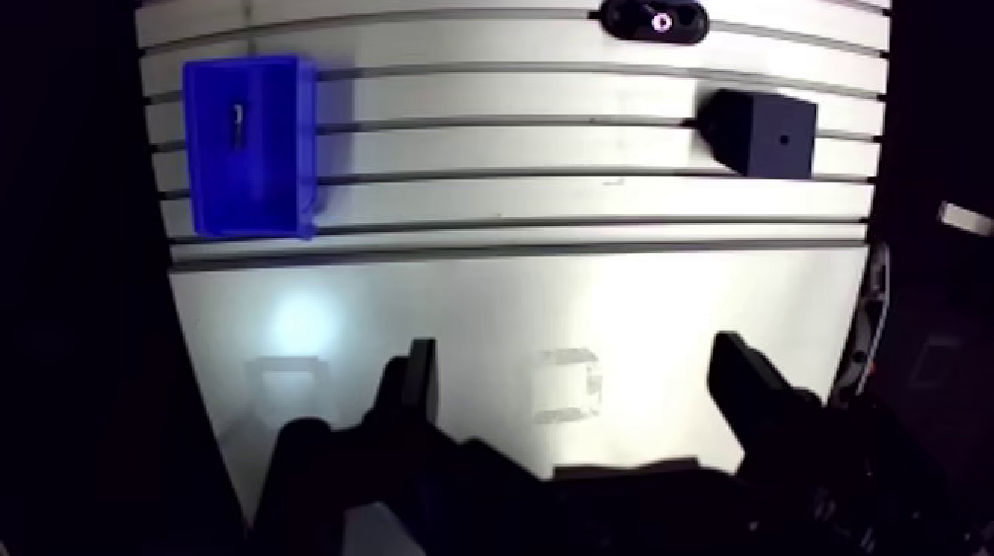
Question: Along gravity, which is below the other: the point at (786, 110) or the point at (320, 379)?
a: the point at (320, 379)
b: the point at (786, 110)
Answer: a

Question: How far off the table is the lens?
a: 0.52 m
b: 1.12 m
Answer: a

